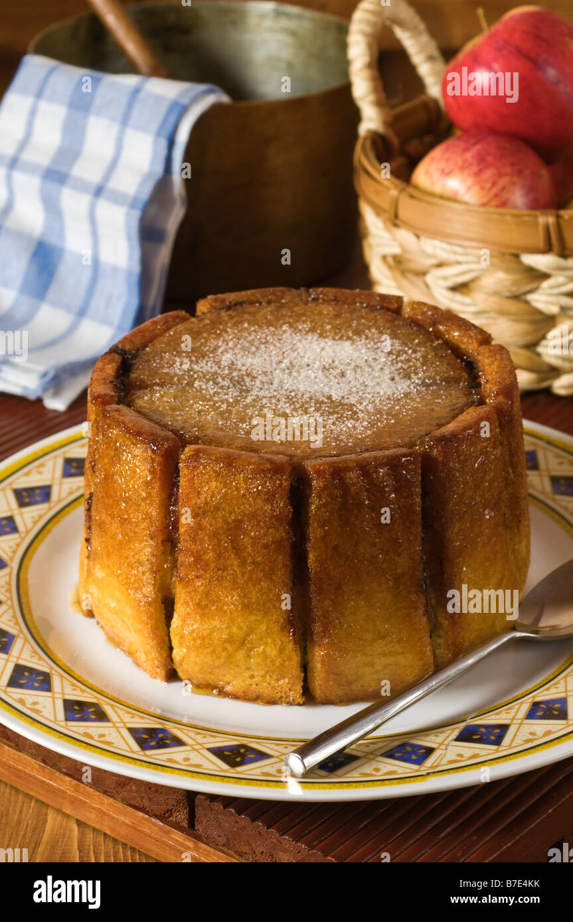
Q: Give the range difference of the red apple at <487, 172> relative to point <105, 629>. Report lengths in cm. Leave out the unit.
A: 12.7
Q: Now find how far point <429, 623> is from the red apple at <487, 172>. Report lengths in cm. Leave out the unit.
A: 24.6
Q: Quick one: depth of the spoon handle at <384, 710> (cm)? Leave out the unit.
A: 54.1
Q: Can you tell how far the golden bread crust slice at <132, 534> is from the camera (cm)? Leave out the unit.
A: 58.1
Q: Find the depth of point <267, 334>. Report lengths in cm. Leave out the unit.
A: 64.9
Q: Estimate the camera's range to the apple charlotte dessert at <301, 491>. Report lengths in cm. Leave out the unit.
A: 55.9
Q: For point <429, 623> and point <572, 197>, which is farther from the camera?
A: point <572, 197>
